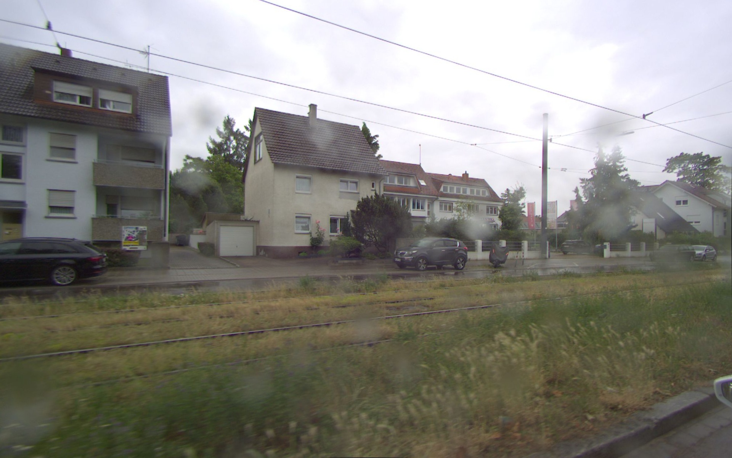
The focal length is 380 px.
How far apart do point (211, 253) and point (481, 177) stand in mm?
53077

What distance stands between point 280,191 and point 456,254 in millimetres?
12190

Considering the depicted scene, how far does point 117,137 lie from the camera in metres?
21.2

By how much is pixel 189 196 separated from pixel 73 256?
3731 centimetres

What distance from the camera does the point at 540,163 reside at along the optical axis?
3017cm

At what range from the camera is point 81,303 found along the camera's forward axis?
8.12 m

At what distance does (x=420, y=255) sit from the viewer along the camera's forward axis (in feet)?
62.3

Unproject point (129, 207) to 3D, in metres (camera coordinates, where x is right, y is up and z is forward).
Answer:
(-13.88, 1.36, 21.73)

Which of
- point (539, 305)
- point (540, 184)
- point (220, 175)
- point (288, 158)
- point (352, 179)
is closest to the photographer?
point (539, 305)

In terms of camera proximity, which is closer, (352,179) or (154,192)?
(154,192)

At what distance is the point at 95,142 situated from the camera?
67.5ft

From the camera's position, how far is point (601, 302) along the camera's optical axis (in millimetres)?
5807

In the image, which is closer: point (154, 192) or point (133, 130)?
point (133, 130)

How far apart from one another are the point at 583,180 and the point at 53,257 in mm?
41471

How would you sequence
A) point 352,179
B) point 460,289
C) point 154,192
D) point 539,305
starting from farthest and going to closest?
point 352,179 > point 154,192 > point 460,289 > point 539,305

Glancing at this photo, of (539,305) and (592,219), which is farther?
(592,219)

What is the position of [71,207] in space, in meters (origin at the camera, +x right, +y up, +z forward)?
(-15.29, 1.23, 19.33)

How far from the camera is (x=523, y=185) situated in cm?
3047

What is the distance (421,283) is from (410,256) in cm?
637

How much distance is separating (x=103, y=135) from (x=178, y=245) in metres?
22.8

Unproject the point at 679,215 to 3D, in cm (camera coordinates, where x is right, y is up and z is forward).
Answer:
(5004, 259, 6044)

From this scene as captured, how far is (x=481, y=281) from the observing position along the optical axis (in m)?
12.7

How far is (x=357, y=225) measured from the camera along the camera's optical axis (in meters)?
23.0
